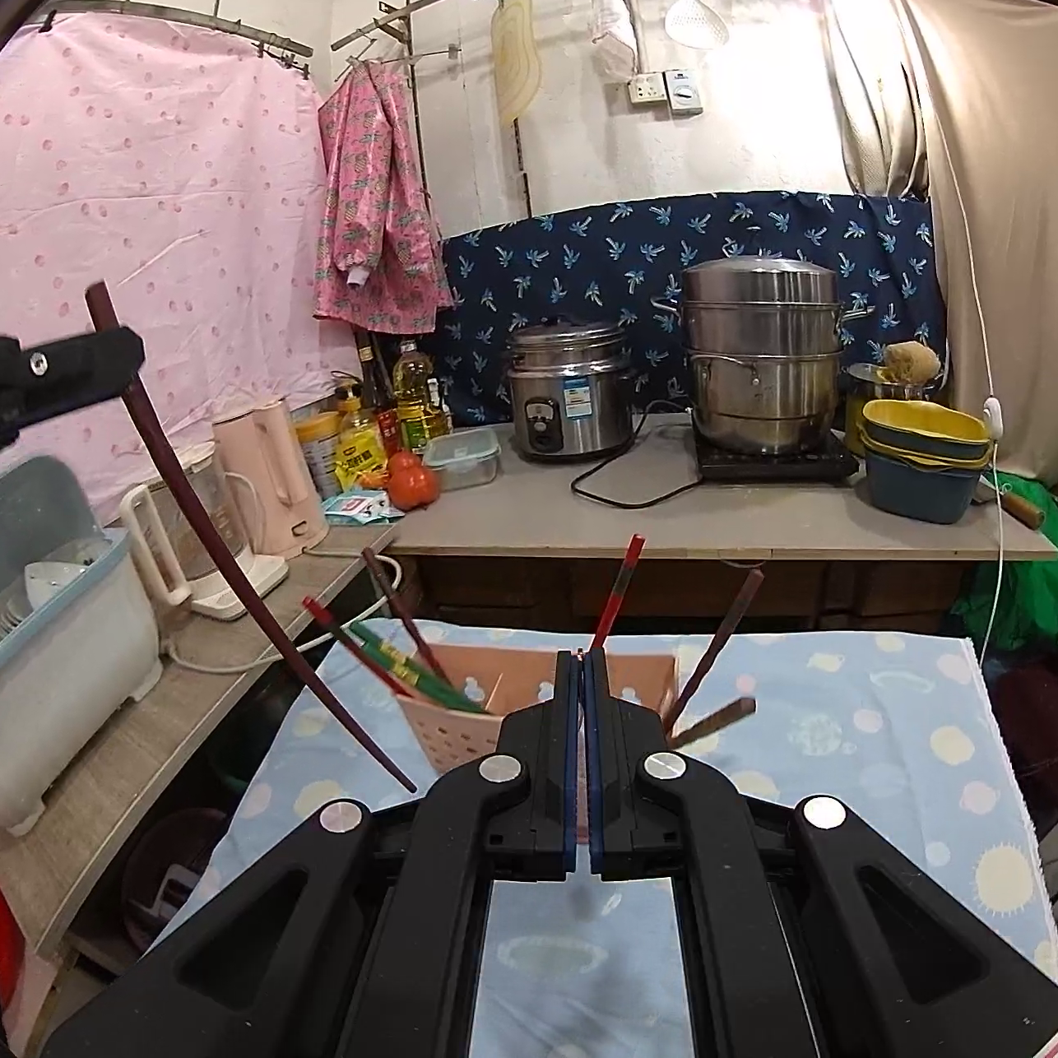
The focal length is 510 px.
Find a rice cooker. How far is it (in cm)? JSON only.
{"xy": [568, 392], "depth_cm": 91.0}
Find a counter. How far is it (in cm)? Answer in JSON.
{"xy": [702, 524], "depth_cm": 72.3}
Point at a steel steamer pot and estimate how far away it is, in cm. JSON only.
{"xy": [758, 359], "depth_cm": 71.6}
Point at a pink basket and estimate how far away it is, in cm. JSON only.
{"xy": [455, 729], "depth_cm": 30.9}
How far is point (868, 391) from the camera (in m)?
0.83
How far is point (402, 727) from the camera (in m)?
0.47
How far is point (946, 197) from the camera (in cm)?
62.4
